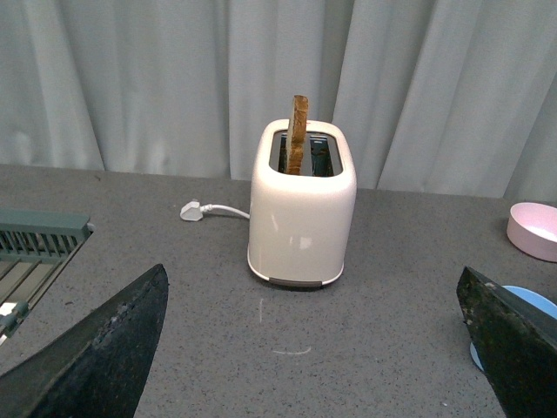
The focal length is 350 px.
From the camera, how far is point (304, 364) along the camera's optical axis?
1.270 ft

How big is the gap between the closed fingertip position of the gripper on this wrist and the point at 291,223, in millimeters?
316

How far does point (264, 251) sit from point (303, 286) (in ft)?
0.274

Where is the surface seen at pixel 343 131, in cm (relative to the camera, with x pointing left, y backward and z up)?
(-12.3, -65.4, 15.5)

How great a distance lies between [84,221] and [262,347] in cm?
38.0

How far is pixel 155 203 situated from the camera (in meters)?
0.646

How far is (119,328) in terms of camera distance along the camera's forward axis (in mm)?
73

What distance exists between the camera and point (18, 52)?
2.042 ft

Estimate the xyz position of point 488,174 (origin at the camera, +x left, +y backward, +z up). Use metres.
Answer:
(-0.428, -0.701, 0.080)

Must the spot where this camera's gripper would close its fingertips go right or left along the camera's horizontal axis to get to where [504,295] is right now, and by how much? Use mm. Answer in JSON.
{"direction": "right", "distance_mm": 45}

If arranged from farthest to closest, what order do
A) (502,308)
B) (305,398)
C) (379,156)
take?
1. (379,156)
2. (305,398)
3. (502,308)

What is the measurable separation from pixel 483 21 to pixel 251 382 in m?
0.637

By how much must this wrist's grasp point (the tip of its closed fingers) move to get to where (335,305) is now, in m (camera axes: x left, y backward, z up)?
(-0.066, -0.360, -0.102)

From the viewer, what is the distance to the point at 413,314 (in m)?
0.455

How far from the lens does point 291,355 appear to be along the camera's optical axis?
1.297ft

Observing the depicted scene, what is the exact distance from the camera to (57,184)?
691mm

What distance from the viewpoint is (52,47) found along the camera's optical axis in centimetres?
60.2

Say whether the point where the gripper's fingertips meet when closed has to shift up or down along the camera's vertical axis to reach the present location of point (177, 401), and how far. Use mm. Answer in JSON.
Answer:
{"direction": "down", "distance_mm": 170}

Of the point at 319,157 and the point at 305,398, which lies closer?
the point at 305,398

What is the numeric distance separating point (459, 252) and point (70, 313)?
580mm

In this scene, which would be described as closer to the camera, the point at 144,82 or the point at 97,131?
the point at 144,82

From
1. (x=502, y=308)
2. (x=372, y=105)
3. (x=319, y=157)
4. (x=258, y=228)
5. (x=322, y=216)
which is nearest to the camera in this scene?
(x=502, y=308)

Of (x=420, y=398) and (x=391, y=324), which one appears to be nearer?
(x=420, y=398)

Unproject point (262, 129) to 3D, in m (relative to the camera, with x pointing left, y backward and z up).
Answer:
(0.030, -0.676, 0.165)

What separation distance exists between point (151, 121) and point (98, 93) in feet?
0.360

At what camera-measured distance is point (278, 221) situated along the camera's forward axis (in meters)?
0.419

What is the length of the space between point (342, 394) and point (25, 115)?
762 millimetres
